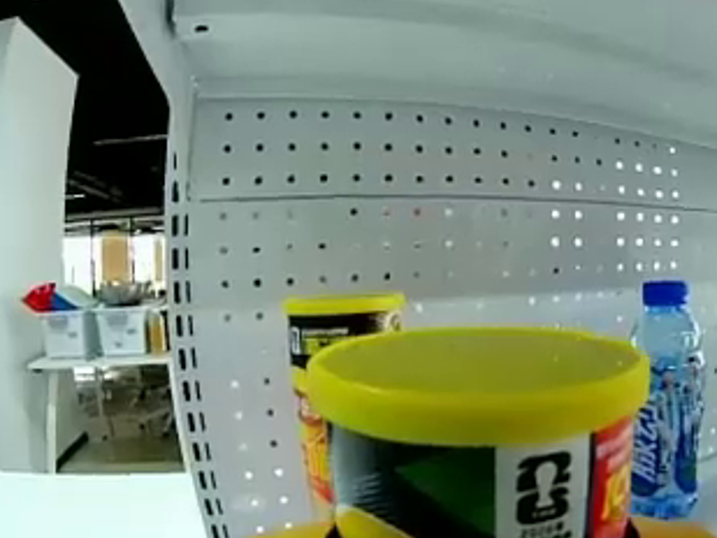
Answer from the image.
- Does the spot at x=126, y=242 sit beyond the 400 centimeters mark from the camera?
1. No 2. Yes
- 2. Yes
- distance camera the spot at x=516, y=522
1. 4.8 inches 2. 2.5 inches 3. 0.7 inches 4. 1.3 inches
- 2. 2.5 inches
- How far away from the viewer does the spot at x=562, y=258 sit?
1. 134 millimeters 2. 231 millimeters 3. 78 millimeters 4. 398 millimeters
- 4. 398 millimeters
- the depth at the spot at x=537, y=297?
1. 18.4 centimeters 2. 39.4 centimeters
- 2. 39.4 centimeters
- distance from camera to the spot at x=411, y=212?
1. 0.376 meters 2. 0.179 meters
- 1. 0.376 meters
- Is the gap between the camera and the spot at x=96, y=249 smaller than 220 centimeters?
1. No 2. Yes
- 1. No
